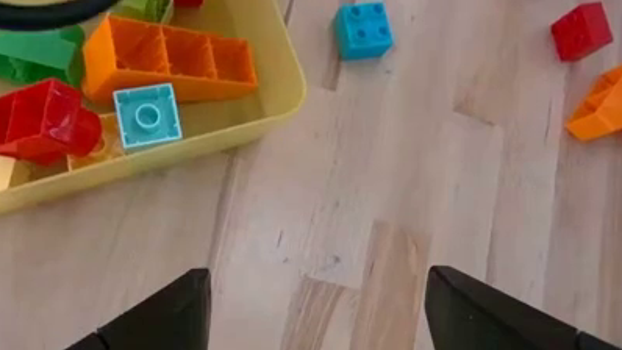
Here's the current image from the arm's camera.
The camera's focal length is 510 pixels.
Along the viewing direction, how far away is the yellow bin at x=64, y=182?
Approx. 26.4 centimeters.
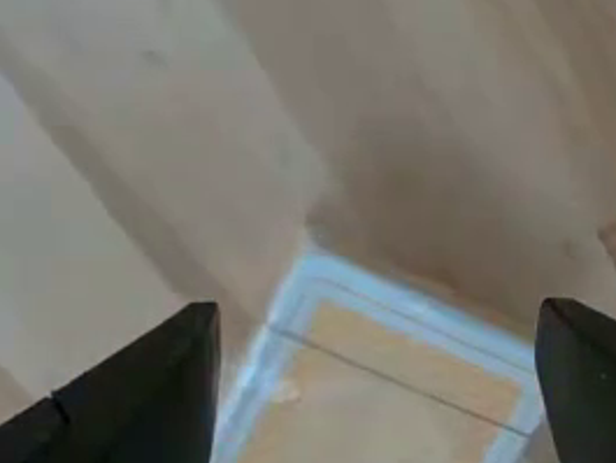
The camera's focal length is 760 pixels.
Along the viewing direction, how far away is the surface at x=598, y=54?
Approx. 16.8 centimeters.
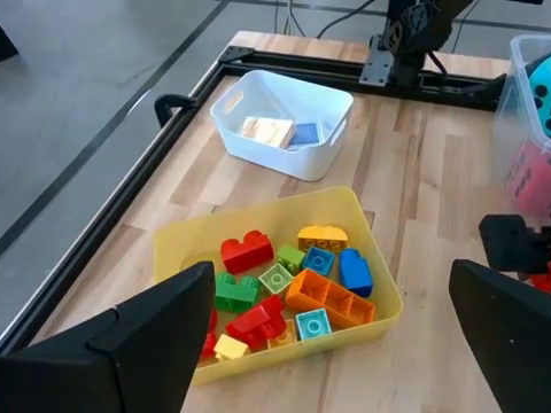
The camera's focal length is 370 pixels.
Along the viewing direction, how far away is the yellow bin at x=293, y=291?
Approx. 40.9 centimeters.
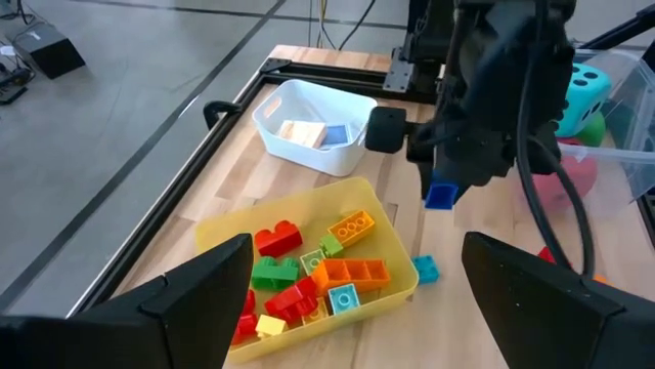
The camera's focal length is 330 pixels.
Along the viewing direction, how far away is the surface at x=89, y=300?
Approx. 44.1 centimeters.
